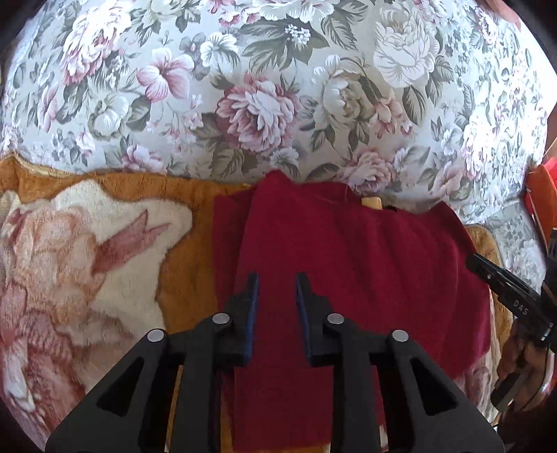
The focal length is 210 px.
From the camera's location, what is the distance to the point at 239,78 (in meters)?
0.17

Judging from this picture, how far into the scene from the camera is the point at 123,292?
0.15 m

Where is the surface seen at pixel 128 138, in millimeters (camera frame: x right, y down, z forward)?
(-171, -105, 190)

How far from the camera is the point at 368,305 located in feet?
0.57

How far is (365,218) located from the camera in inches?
8.72

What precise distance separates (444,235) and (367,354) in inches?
11.22

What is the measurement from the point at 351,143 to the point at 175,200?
0.21 metres

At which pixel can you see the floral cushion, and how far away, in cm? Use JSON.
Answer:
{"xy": [278, 86], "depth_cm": 18.1}

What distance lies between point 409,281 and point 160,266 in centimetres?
25.5

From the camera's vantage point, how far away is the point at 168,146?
20.7 cm

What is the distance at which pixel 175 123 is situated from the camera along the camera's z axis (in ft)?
0.62

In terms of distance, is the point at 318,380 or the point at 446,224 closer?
the point at 318,380

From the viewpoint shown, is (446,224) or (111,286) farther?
(446,224)

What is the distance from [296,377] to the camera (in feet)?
0.42

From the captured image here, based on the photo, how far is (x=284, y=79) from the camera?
0.18 metres

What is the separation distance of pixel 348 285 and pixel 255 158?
6.47 inches

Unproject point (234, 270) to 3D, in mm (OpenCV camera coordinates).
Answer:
(-32, 33, 164)

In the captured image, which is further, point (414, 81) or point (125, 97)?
point (414, 81)
